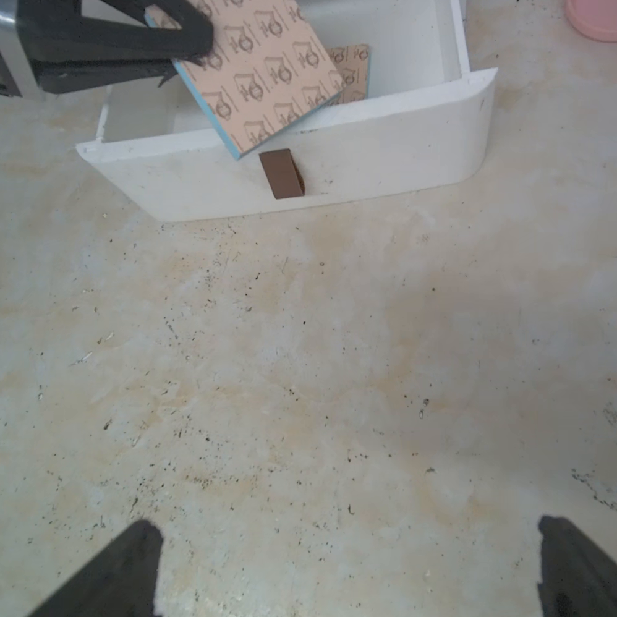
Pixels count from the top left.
Input: Is the bottom drawer at (407, 139) sitting left or right of the fingertips?
Output: Right
Input: Compute the up-down displacement of the bottom drawer at (407, 139) from the gripper's pointing axis in the tool frame. Measure in inches.
Output: 1.9 inches up
Input: If I wanted my jaws lined up with the pink tray at (605, 13), how far would I slide sideways (inches)?
Output: 7.0 inches to the right
Input: how far is the pink tray at (605, 13) off the gripper line vertically in the hand cam
Measure in inches.
Output: 4.6 inches up
